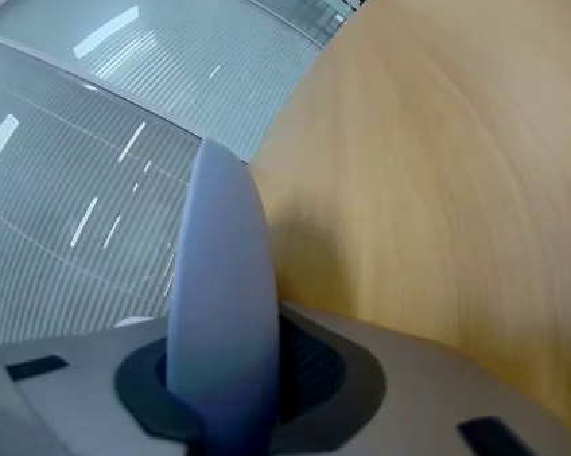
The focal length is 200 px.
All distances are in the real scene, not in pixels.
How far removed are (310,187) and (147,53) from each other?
2.919 ft

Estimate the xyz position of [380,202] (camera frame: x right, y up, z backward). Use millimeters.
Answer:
(59, 15, -121)

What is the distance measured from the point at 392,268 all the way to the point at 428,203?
37 mm

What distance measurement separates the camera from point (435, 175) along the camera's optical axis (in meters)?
0.09

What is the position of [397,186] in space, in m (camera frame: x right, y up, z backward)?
(0.067, 0.023, -0.113)

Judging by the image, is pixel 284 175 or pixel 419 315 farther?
pixel 284 175

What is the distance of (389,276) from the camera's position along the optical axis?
0.10 meters

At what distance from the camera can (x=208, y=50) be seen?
0.65 metres

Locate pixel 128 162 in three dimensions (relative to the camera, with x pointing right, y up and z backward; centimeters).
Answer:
(-47.2, 19.2, -48.8)

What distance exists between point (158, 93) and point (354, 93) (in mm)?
700

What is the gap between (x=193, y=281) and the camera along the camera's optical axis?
6.5 cm

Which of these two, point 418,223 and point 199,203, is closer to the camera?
point 199,203

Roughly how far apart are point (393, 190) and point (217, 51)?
3.284ft

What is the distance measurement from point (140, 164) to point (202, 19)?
843 mm

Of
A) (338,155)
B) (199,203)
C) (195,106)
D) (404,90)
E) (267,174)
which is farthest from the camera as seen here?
(195,106)

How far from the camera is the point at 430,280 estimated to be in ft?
0.26

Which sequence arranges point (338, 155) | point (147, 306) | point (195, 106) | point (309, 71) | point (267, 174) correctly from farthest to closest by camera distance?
point (195, 106)
point (147, 306)
point (309, 71)
point (267, 174)
point (338, 155)

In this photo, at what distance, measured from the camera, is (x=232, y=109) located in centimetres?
68.8

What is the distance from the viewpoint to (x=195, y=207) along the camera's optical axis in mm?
67

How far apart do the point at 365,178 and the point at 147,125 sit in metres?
0.69

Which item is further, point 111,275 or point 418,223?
point 111,275

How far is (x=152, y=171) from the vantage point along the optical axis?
528 millimetres

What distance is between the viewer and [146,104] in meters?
0.50
